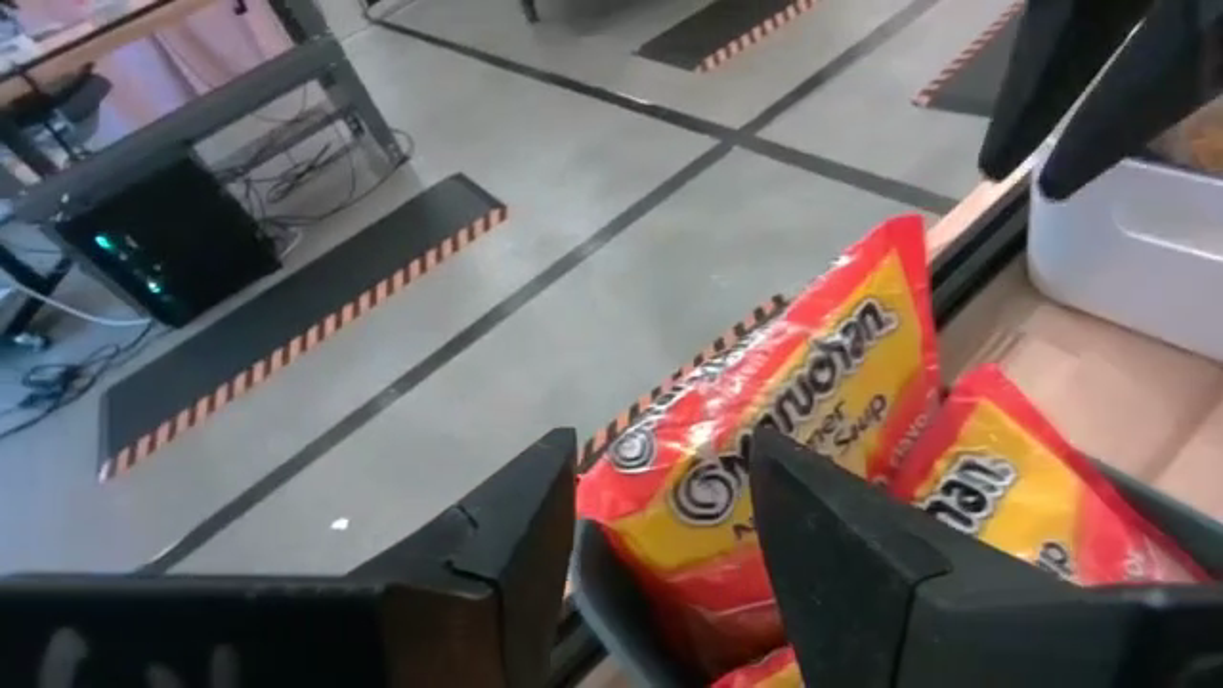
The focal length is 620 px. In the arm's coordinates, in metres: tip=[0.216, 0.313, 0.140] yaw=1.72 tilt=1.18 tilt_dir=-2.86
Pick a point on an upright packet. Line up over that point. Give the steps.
Upright packet: at (792, 411)
Where the gripper would land: (759, 657)
Gap right in the picture ~ 0.024 m
Gap up in the picture ~ 0.044 m
Picture right, in the arm's axes = (cos(yaw), sin(yaw)) = (cos(1.72), sin(1.72)) = (-0.149, 0.989)
Picture up, in the arm's axes = (-sin(yaw), cos(yaw)) = (-0.989, -0.149)
Move = gap right * picture right + gap up * picture up = 0.024 * (-0.149, 0.989) + 0.044 * (-0.989, -0.149) = (-0.047, 0.017) m
Goal = tip + move = (0.216, 0.313) + (-0.047, 0.017) = (0.169, 0.330) m
Length of the move = sqrt((-0.047)**2 + 0.017**2) = 0.050 m
Lined up to begin with (within 0.02 m)? 0.050 >= 0.02, so no
